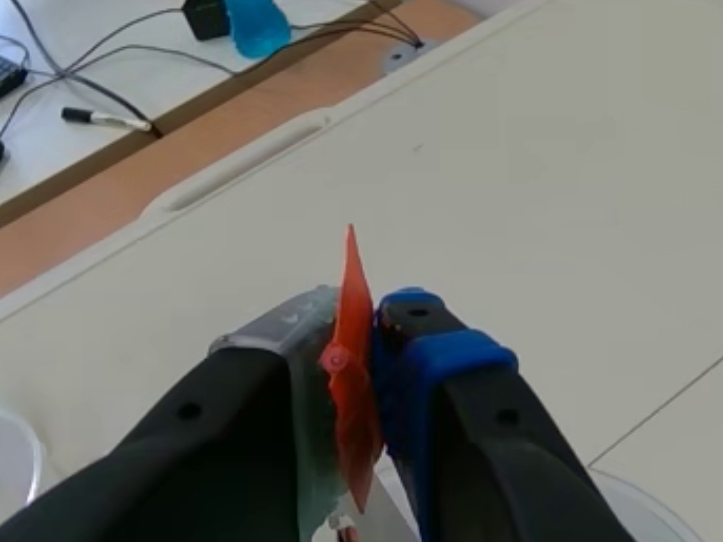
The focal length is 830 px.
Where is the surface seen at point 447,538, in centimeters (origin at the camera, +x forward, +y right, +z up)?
(9.8, 1.0, -3.2)

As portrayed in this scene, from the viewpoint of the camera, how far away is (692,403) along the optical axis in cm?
29.4

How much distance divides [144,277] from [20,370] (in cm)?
7.0

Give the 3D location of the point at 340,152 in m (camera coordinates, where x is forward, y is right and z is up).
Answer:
(0.449, -0.010, 0.063)

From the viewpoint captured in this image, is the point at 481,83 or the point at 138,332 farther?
the point at 481,83

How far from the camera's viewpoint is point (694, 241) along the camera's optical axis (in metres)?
0.35

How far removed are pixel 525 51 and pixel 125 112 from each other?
2.028 feet

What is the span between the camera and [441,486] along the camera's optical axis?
0.10m

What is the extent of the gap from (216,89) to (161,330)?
624mm

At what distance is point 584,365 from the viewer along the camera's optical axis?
320mm

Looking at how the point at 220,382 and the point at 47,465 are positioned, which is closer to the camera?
the point at 220,382

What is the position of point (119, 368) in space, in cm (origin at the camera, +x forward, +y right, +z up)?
(38.4, -10.8, -4.4)

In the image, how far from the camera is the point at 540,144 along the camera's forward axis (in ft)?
1.37

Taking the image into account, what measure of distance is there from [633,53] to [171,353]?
292 mm

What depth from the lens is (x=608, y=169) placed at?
39.3cm

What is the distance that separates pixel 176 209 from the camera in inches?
18.34

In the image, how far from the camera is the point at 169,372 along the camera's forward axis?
37.5cm

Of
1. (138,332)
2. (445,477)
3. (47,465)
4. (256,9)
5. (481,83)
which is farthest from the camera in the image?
(256,9)

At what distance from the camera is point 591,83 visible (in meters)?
0.44

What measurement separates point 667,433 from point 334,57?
753 millimetres

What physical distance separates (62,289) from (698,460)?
313 millimetres

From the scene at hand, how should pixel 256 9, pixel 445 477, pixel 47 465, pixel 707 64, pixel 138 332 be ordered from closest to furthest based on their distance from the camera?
pixel 445 477
pixel 47 465
pixel 138 332
pixel 707 64
pixel 256 9

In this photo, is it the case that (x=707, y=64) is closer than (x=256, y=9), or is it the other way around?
(x=707, y=64)
